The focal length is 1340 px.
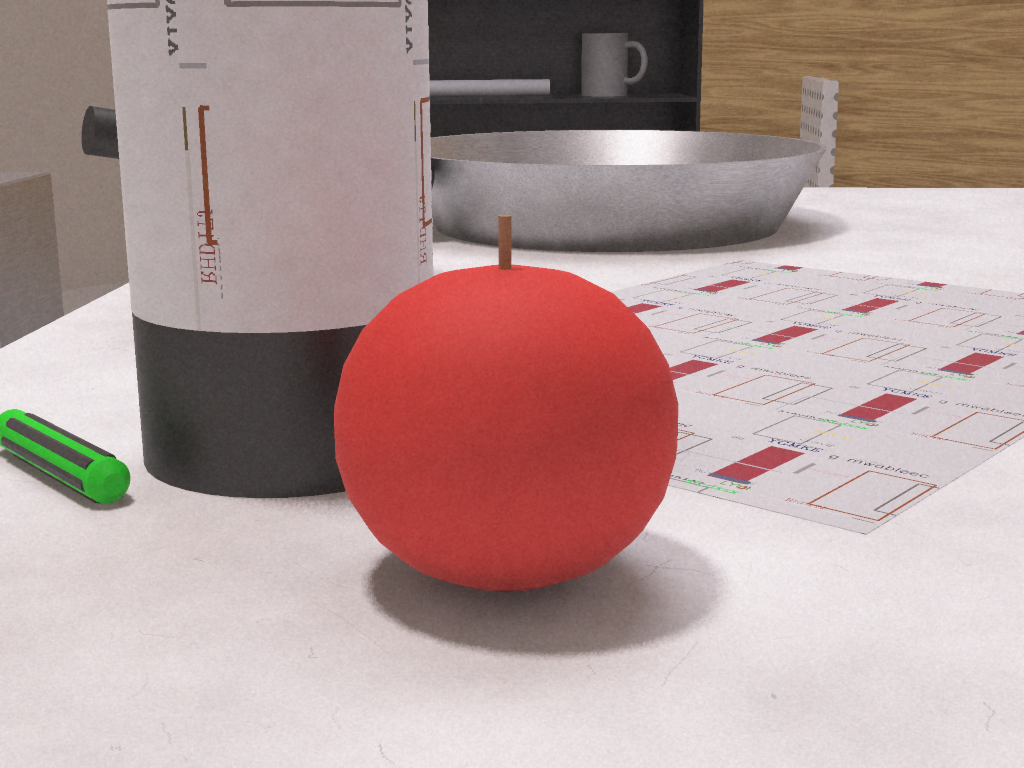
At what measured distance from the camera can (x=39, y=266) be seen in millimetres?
2285

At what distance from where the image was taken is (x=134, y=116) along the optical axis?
30.7cm

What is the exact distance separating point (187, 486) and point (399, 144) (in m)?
0.096

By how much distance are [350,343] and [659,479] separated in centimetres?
9.6

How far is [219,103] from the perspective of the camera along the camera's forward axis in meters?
0.295

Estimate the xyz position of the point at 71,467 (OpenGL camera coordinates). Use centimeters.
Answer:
(-10.3, -2.0, -31.5)

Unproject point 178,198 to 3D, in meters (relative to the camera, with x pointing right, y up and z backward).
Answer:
(-0.075, 0.042, -0.303)

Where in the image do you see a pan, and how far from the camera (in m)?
(597, 191), 0.644 m

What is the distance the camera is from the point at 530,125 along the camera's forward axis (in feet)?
7.147

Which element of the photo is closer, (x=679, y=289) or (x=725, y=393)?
(x=725, y=393)

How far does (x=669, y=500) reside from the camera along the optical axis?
0.314 m

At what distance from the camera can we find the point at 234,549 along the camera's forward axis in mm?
286

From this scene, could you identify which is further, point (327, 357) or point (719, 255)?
point (719, 255)

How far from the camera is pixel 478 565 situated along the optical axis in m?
0.243

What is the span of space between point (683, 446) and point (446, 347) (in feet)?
0.434

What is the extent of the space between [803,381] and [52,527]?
0.230 meters

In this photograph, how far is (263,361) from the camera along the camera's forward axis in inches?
12.16

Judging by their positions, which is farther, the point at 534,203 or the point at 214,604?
the point at 534,203

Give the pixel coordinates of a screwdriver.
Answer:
(64, 456)
